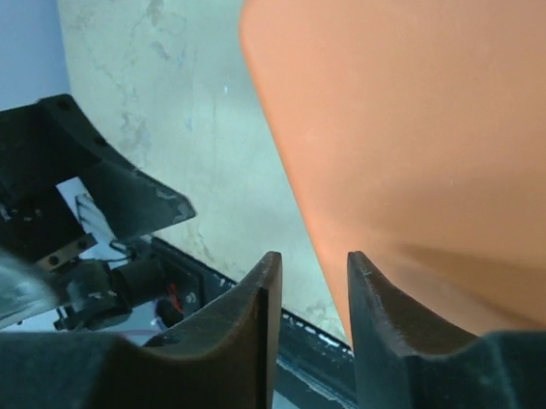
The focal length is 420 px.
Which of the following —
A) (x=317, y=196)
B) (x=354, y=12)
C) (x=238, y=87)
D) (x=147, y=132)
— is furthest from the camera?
(x=147, y=132)

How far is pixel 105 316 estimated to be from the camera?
0.533 m

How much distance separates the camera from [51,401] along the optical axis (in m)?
0.033

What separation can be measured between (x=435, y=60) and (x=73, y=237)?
0.807 ft

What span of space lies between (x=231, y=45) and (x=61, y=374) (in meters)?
0.425

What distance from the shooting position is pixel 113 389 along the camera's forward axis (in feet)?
0.122

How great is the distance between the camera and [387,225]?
0.154 metres

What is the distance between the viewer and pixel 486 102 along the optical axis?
0.118m

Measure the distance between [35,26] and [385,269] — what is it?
2.431 feet

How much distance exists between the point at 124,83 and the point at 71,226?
14.44 inches

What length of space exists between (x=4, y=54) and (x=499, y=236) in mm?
772

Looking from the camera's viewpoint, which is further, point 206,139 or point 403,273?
point 206,139

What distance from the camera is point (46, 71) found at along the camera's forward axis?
0.726 meters

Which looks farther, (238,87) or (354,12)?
(238,87)

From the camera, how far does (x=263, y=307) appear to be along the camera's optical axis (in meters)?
0.101

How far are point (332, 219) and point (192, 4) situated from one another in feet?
1.201

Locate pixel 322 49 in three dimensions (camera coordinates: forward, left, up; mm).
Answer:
(158, -19, 58)

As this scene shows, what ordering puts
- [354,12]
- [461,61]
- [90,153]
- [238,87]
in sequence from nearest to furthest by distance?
1. [461,61]
2. [354,12]
3. [90,153]
4. [238,87]

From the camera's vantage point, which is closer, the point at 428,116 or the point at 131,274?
the point at 428,116

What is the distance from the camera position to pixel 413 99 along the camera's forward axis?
135mm

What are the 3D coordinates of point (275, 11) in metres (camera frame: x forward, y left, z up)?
(0.170, -0.002, 0.077)

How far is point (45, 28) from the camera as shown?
0.707 meters

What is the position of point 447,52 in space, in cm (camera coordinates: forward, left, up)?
(12.4, -5.3, 4.6)
